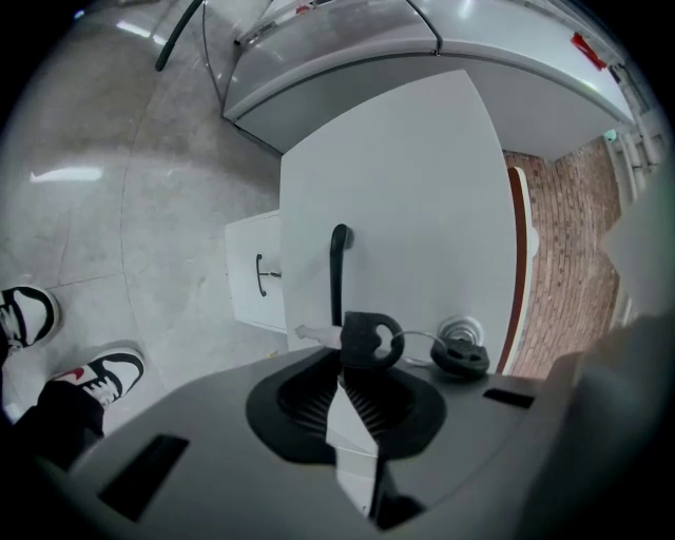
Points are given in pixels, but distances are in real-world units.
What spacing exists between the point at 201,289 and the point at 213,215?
0.244 m

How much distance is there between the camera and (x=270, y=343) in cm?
63.9

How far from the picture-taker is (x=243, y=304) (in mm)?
469

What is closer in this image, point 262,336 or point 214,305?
point 214,305

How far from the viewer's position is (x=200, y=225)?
0.399 metres

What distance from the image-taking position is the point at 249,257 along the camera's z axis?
432mm

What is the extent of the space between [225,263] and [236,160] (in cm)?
39.2

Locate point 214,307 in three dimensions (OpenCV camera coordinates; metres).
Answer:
(-0.410, 0.127, 0.443)

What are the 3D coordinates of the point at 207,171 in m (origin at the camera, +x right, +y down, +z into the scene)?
(-0.430, -0.323, 0.385)

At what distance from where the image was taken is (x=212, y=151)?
38.1 centimetres

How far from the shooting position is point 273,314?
41.9 cm

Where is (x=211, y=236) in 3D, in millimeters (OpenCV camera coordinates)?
(-414, -107, 434)

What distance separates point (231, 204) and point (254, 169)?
19.6cm

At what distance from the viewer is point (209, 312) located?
16.78 inches

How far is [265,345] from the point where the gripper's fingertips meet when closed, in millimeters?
658

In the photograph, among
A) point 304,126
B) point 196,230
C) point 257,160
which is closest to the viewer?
point 196,230

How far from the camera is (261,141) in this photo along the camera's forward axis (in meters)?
0.521

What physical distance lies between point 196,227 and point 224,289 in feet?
0.731

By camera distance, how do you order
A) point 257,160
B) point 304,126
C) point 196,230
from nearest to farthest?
point 196,230 < point 304,126 < point 257,160

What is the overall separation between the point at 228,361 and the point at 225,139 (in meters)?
0.811

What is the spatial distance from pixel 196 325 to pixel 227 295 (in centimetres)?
14.2

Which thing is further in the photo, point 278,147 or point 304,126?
point 278,147

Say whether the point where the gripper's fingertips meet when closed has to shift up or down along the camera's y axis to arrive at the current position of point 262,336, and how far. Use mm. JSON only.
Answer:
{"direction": "down", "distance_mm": 232}

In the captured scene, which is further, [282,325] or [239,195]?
[239,195]

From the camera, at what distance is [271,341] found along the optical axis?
2.115ft

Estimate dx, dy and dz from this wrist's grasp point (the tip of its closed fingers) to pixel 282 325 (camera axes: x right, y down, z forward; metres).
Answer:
(-0.162, 0.101, 0.302)
